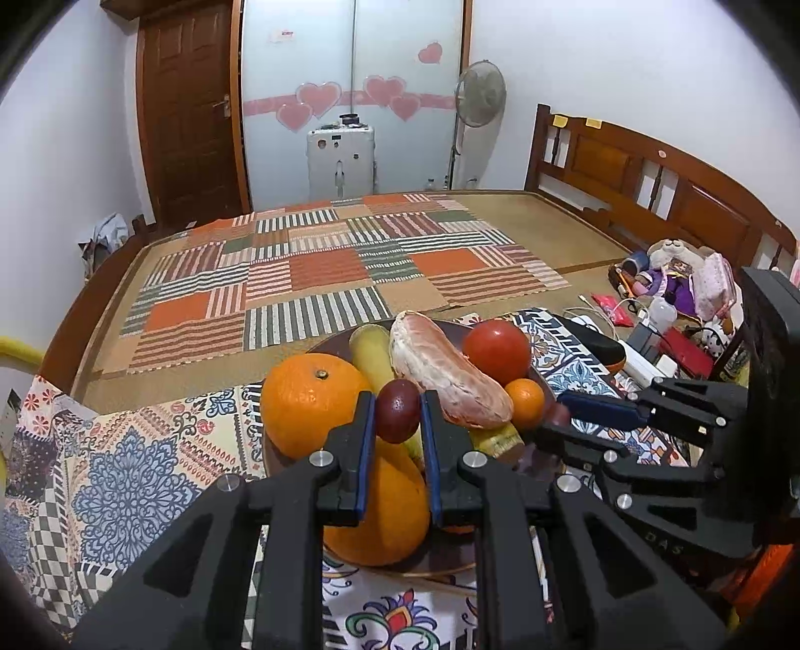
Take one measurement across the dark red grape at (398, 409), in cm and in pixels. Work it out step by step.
Real size ≈ 2.7 cm
Endpoints: (398, 377), (398, 444)
Size in pixels = 444 - 377 = 67 px
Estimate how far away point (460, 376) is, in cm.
15.4
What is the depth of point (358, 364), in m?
0.20
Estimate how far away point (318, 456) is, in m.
0.08
